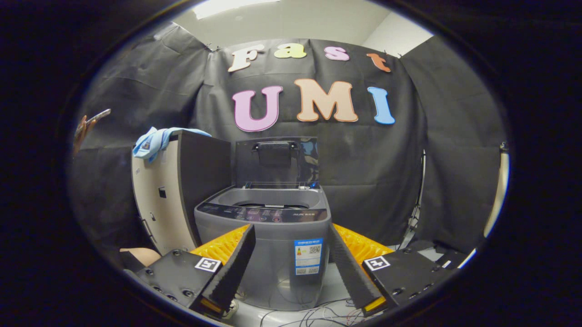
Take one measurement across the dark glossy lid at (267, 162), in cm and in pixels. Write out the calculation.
True span ≈ 34.1 cm
Endpoints: (235, 162), (318, 162)
Span in the image = 318 - 235 = 83 px
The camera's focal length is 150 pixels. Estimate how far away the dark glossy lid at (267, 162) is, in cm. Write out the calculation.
Depth = focal length * true span / span in the image = 150 * 34.1 / 83 = 61.6 cm
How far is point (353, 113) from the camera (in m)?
0.694
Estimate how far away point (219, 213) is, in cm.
31.5
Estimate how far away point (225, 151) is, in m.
0.558
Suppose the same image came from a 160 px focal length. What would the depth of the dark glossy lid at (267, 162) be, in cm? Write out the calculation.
Depth = focal length * true span / span in the image = 160 * 34.1 / 83 = 65.7 cm
